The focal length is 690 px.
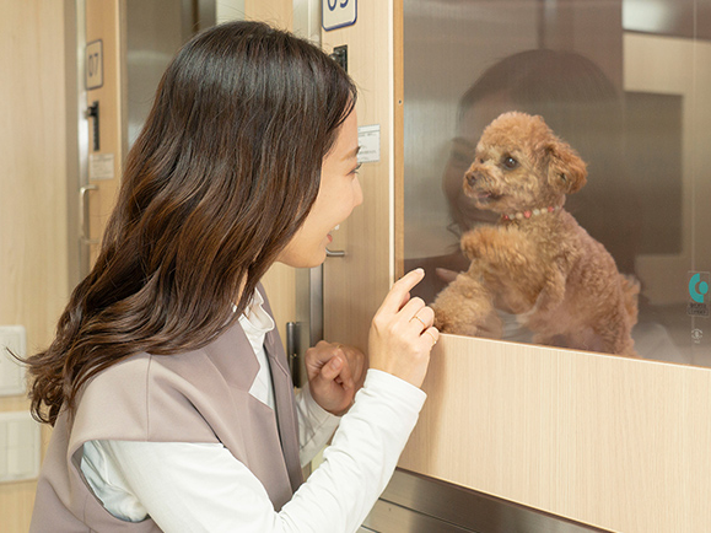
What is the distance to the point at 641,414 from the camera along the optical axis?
0.70 metres

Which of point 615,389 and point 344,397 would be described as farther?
point 344,397

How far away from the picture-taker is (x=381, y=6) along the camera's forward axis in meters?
0.95

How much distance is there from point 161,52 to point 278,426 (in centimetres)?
105

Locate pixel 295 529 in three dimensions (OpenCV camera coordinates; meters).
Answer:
(-0.06, 0.28, 0.74)

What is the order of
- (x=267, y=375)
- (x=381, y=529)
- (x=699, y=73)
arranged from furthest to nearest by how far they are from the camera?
(x=381, y=529)
(x=267, y=375)
(x=699, y=73)

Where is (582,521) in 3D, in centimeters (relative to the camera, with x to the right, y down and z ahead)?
(25, 28, 76)

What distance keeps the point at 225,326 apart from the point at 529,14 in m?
0.50

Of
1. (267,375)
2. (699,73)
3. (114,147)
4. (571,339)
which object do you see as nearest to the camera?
(699,73)

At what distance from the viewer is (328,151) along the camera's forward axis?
0.82 meters

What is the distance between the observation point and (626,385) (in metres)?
0.70

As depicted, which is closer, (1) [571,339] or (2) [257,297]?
(1) [571,339]

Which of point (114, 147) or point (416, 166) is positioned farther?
point (114, 147)

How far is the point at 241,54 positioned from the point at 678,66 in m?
0.46

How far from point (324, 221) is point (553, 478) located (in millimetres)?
400

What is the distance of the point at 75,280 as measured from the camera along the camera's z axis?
1.70m

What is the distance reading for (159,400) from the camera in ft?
2.33

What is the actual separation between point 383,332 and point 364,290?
173 mm

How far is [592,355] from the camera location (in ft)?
2.40

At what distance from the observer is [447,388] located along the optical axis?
898 mm

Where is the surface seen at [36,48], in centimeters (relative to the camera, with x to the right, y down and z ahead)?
(-75, -51, 162)

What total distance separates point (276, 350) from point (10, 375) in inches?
37.6

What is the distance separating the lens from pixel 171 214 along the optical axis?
0.76 m
